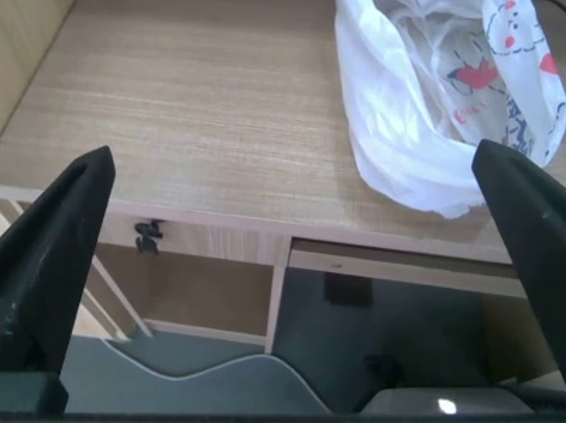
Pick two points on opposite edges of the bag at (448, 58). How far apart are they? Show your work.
Actual span ~ 19.0 cm
Opposite edges: (343, 95), (539, 27)
Span in pixels = sqrt((539 - 343)**2 + (95 - 27)**2) = 207 px
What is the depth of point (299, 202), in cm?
43.8
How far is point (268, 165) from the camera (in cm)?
46.1
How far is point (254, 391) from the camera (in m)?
0.978
